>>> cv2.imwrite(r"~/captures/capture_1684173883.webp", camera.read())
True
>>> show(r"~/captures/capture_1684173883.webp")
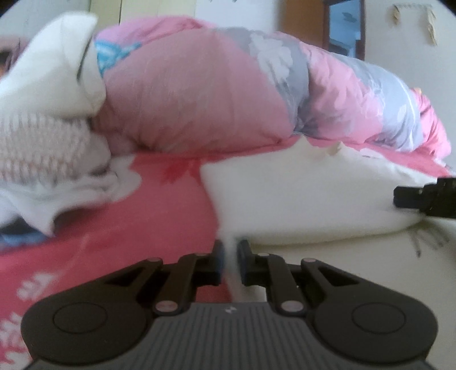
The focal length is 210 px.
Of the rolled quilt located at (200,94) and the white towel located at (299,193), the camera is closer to the white towel.
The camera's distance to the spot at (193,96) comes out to 31.2 cm.
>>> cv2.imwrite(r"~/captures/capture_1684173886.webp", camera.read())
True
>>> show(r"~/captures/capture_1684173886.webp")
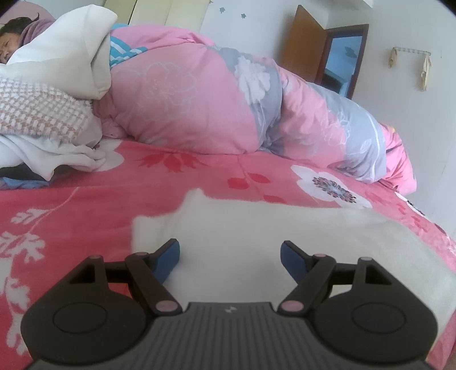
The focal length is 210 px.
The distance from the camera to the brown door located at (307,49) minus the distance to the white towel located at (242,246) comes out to 186.8 cm.
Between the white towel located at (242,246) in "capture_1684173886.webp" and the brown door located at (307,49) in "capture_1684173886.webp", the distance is 280.4 cm.
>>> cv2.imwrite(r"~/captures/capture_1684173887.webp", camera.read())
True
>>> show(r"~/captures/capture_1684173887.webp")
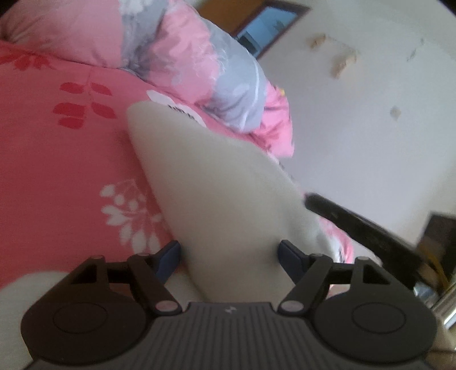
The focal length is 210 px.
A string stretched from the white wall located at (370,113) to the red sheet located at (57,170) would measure 179.7 cm.
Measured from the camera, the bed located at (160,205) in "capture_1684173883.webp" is 24.4 cm away.
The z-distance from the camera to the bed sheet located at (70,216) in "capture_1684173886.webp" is 17.6 cm.
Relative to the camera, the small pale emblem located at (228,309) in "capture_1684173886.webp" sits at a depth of 5.9 cm.
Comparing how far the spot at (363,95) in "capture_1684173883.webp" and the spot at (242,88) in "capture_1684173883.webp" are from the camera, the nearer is the spot at (242,88) in "capture_1684173883.webp".
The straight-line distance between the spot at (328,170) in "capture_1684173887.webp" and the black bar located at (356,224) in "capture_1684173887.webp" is 147.9 cm.
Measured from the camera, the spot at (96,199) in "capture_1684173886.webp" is 22.0 cm away.
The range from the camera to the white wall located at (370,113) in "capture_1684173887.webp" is 129.0 cm.
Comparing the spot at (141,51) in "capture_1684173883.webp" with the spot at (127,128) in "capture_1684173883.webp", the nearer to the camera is the spot at (141,51) in "capture_1684173883.webp".
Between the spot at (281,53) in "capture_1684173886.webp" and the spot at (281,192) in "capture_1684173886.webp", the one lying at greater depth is the spot at (281,53) in "capture_1684173886.webp".
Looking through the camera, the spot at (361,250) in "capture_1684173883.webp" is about 17.0 cm away.
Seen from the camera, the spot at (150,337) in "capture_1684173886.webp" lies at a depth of 4.5 cm.
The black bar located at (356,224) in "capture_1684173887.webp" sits 16.1 cm from the camera.
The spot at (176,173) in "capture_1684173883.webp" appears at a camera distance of 32.5 cm.
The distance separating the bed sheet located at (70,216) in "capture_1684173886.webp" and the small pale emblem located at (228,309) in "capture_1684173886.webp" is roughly 20.3 cm.
